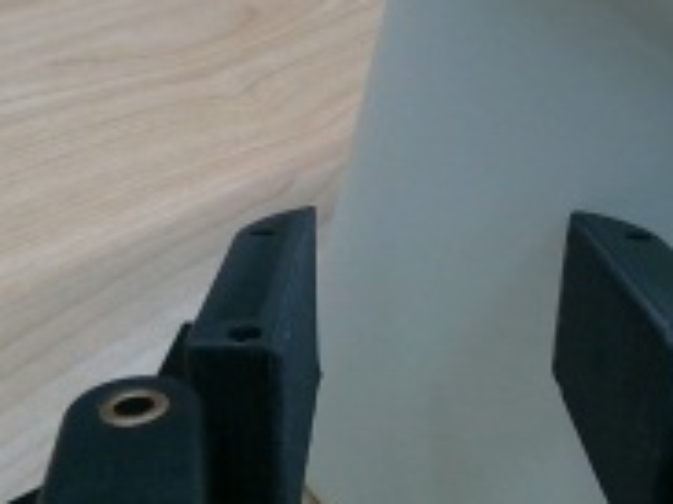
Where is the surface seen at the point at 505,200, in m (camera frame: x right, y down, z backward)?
(0.024, -0.007, -0.113)

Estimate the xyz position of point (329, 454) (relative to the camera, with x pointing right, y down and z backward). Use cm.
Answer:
(-0.1, 4.6, -18.1)

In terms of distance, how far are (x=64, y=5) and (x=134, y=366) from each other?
0.584 ft

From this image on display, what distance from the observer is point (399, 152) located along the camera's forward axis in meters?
0.13

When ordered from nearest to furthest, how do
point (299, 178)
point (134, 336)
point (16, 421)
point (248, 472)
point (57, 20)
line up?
point (248, 472)
point (16, 421)
point (134, 336)
point (299, 178)
point (57, 20)

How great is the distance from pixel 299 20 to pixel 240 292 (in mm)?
290

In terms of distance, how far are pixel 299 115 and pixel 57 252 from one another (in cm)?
11.1

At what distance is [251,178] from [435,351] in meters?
0.15

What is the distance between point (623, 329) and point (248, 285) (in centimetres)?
4.0

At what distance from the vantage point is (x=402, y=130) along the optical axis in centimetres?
12.3

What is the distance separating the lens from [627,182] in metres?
0.10

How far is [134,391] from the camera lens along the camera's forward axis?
0.07 m

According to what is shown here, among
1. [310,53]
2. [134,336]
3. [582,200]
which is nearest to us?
[582,200]

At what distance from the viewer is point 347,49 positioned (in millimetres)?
348

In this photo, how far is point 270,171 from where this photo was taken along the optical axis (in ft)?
0.92

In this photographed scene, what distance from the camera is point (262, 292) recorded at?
85 mm

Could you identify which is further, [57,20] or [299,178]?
[57,20]

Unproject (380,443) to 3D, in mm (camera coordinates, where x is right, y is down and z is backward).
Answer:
(10, 41, -169)

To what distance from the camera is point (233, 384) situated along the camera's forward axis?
0.08m

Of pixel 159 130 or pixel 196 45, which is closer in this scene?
pixel 159 130

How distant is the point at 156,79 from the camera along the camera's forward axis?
0.988 feet

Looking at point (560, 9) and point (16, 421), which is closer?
point (560, 9)

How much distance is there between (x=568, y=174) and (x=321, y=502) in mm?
119
